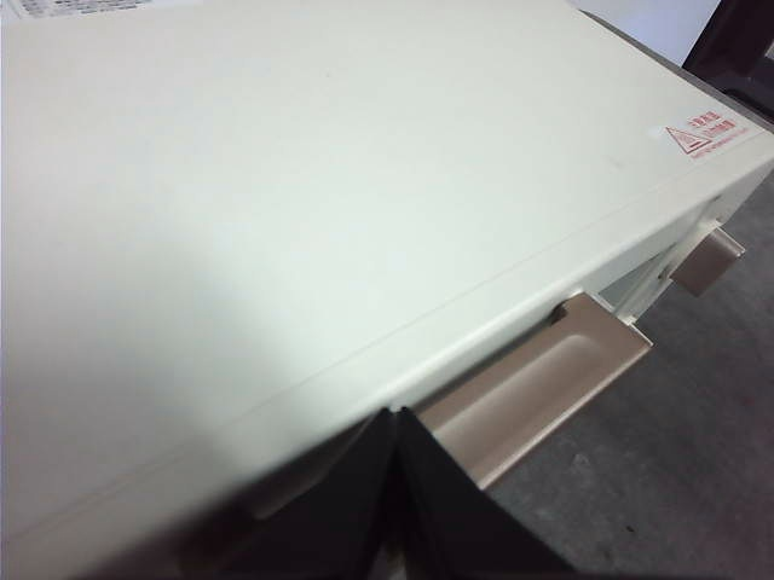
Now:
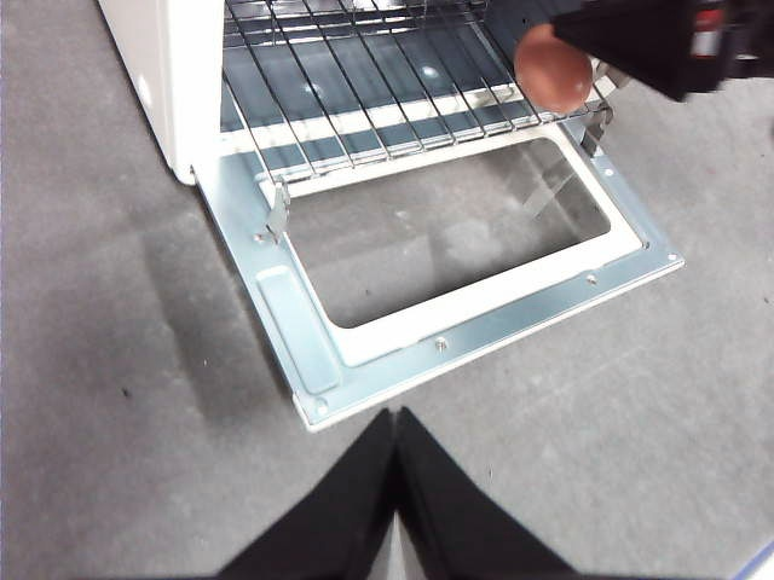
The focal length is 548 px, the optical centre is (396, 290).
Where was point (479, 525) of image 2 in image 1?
on the gripper
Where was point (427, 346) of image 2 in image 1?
out of view
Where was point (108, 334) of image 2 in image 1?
out of view
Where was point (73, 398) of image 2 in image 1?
out of view
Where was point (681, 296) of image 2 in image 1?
out of view
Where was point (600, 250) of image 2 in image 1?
out of view
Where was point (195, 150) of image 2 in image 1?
out of view
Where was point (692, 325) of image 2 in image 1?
out of view
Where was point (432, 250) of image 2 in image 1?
out of view
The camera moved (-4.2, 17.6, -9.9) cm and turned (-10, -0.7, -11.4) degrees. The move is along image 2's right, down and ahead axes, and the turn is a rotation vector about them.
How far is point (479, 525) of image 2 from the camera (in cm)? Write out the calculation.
Same point in image 1: it moves with the camera, so can't triangulate
Depth ≈ 7.3 cm
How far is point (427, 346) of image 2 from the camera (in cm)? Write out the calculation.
Same point in image 1: out of view, so can't triangulate
Depth ≈ 31.2 cm
